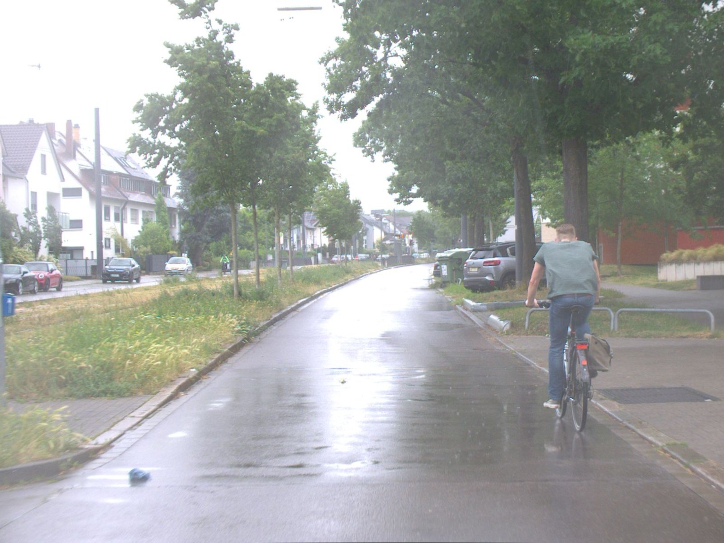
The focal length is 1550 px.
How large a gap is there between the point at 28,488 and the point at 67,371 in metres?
6.67

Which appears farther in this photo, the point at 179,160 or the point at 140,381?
the point at 179,160

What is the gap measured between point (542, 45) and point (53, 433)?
61.4ft

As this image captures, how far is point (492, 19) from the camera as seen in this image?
26242 mm

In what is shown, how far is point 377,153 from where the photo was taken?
216 feet

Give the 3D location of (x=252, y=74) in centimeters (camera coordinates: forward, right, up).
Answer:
(3546, -250, 447)

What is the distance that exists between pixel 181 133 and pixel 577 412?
24.2 meters

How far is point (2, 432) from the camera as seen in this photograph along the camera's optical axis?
965cm

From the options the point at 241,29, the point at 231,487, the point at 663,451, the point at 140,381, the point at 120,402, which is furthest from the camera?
the point at 241,29

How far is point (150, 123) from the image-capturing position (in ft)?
118

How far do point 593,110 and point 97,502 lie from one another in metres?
20.2

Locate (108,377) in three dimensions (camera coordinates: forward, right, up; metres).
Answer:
(16.61, -2.70, -1.12)

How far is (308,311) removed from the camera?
38570mm

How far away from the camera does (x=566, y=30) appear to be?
1047 inches

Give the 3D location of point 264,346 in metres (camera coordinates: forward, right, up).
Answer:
(24.75, -1.55, -1.20)

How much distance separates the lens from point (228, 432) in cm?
1282

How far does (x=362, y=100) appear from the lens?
4214 cm

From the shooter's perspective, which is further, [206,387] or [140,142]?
[140,142]

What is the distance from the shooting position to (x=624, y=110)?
28182 millimetres

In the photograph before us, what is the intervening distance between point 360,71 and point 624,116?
12223 mm

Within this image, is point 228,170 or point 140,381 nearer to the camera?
point 140,381

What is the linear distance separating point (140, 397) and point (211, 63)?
19.0 meters

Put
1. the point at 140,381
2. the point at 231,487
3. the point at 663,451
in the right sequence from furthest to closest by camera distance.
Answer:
1. the point at 140,381
2. the point at 663,451
3. the point at 231,487
